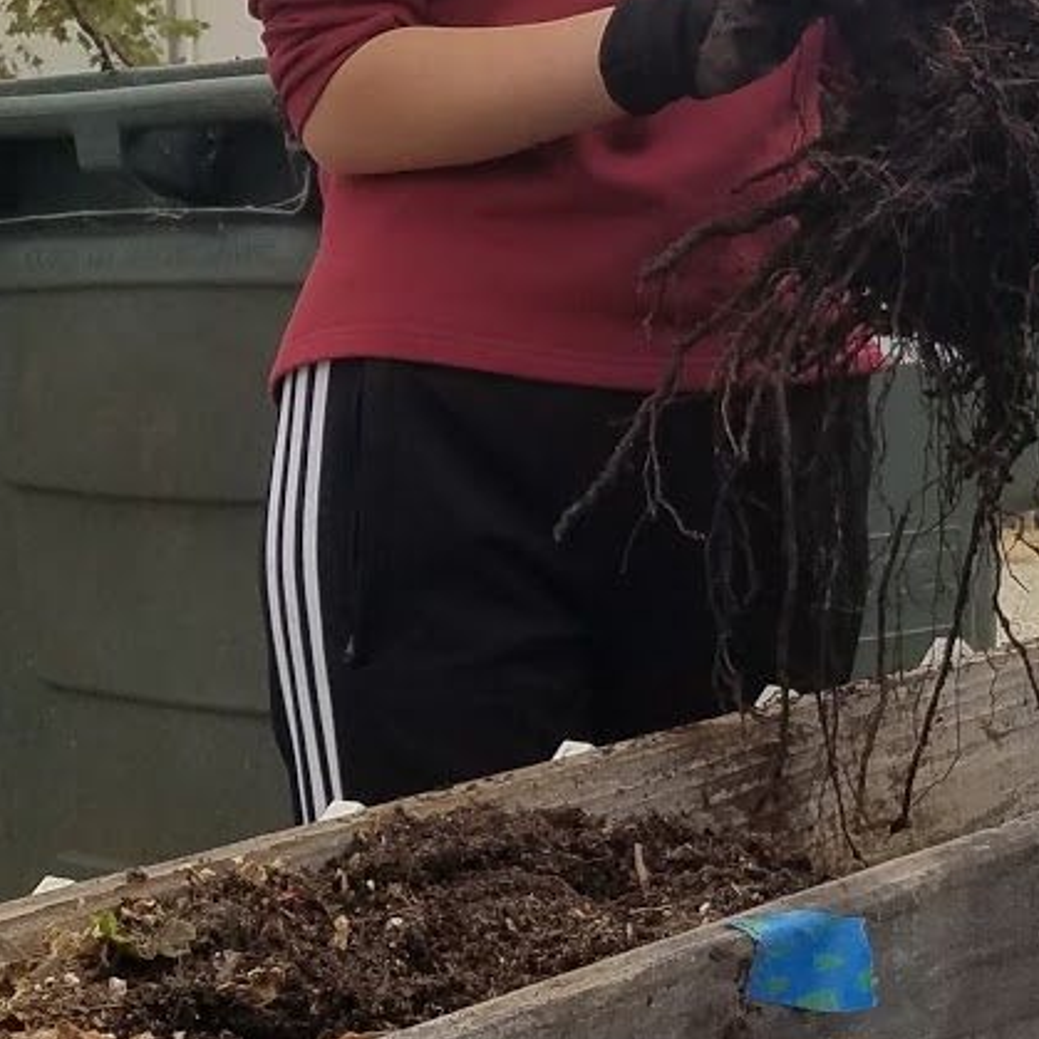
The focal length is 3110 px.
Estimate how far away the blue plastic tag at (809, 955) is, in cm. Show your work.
Edges: (742, 972), (878, 971)
Physical size ≈ 6.8 cm
Apparent size = √((878 − 742)² + (972 − 971)²) = 136 px
Distance from the camera = focal length × physical size ÷ apparent size = 3110 × 6.8 ÷ 136 = 155.5 cm
